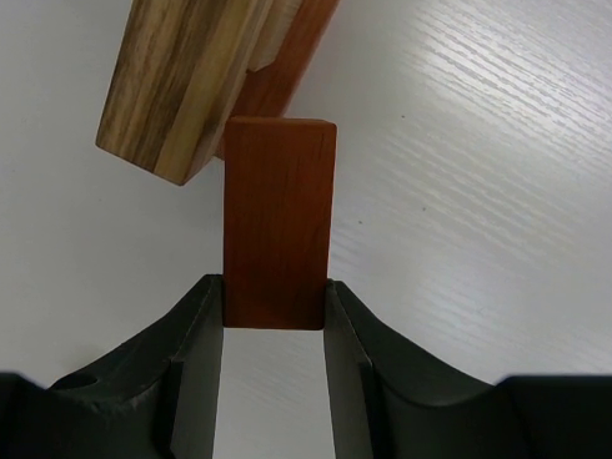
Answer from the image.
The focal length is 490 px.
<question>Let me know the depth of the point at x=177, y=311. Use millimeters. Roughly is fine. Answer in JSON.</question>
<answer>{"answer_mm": 110}</answer>
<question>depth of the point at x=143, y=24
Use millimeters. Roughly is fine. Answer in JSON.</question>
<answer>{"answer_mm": 125}</answer>
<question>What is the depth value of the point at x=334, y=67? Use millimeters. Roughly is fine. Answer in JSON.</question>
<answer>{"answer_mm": 195}</answer>
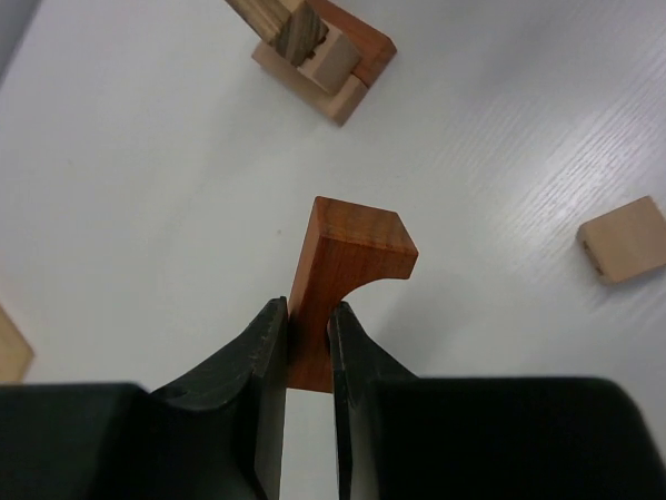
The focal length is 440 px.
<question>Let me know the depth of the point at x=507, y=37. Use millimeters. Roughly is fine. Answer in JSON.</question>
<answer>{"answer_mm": 249}</answer>
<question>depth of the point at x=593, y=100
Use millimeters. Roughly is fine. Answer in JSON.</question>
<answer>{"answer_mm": 226}</answer>
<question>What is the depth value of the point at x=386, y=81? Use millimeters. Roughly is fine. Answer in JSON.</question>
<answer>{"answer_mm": 280}</answer>
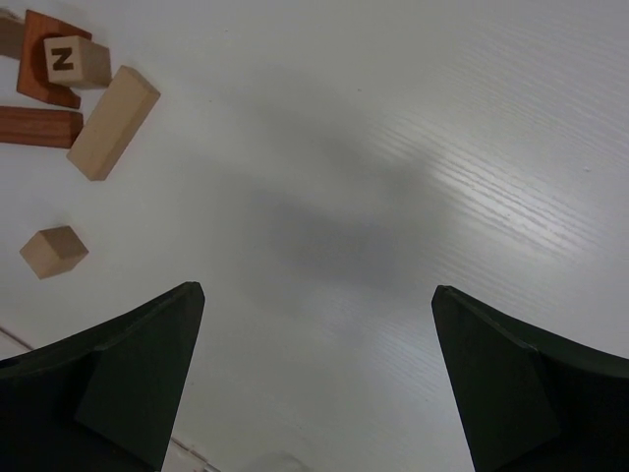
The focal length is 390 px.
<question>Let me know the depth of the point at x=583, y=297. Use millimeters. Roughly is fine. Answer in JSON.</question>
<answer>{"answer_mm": 249}</answer>
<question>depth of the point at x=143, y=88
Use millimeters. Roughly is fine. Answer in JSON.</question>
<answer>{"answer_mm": 280}</answer>
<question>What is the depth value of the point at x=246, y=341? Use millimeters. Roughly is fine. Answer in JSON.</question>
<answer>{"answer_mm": 311}</answer>
